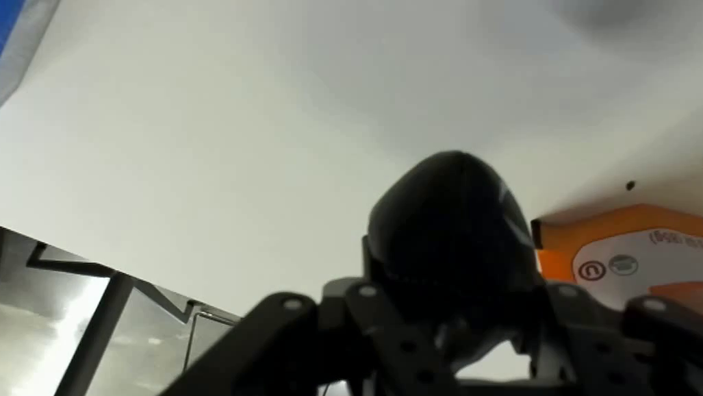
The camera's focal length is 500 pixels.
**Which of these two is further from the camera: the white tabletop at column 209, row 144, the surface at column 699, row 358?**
white tabletop at column 209, row 144

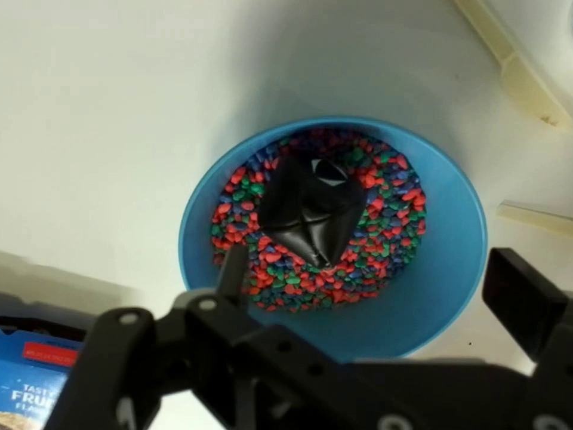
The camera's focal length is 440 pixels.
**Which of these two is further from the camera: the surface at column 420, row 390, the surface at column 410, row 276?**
surface at column 410, row 276

